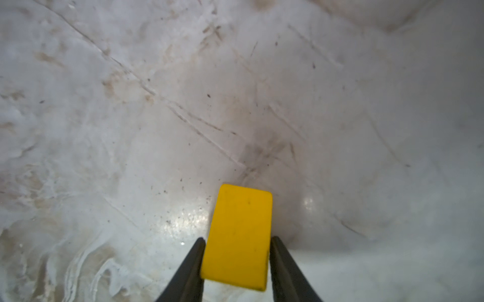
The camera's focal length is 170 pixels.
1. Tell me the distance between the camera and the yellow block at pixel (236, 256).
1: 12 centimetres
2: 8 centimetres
2
